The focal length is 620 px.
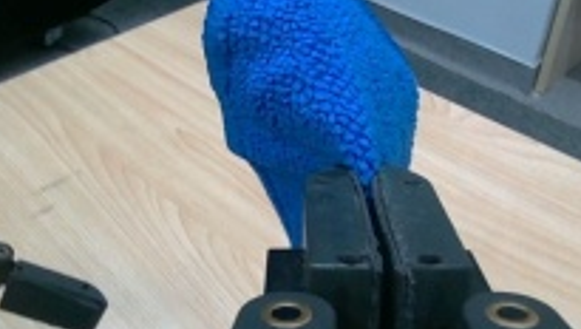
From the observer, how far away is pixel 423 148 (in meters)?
0.463

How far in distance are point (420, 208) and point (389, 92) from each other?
0.153 feet

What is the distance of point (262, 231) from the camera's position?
0.397 meters

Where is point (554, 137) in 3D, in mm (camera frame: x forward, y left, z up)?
(1437, -623, 63)

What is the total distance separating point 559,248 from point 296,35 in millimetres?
325

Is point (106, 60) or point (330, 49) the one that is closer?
point (330, 49)

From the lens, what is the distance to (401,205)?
92 mm

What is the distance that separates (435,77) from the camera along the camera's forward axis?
1637 millimetres

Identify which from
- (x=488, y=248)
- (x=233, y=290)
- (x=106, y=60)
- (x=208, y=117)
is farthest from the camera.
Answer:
(x=106, y=60)

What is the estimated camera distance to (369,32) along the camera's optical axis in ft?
0.429

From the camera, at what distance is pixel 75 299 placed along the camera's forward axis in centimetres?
25.5

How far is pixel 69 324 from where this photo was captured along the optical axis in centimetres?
26.1

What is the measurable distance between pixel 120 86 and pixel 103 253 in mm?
192

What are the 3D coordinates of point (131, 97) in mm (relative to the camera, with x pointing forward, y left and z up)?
(512, 130, 55)

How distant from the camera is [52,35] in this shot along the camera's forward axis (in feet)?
5.880

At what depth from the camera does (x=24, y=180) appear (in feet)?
1.421

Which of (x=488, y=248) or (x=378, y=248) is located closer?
(x=378, y=248)

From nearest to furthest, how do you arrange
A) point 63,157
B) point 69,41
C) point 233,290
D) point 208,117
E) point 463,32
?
point 233,290 < point 63,157 < point 208,117 < point 463,32 < point 69,41

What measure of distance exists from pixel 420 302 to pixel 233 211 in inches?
13.38

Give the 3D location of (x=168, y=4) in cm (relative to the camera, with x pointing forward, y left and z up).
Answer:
(201.6, 39.3, 51.9)

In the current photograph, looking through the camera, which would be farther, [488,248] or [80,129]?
[80,129]

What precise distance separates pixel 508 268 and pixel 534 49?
1.302 metres

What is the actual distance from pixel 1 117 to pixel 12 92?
0.120ft
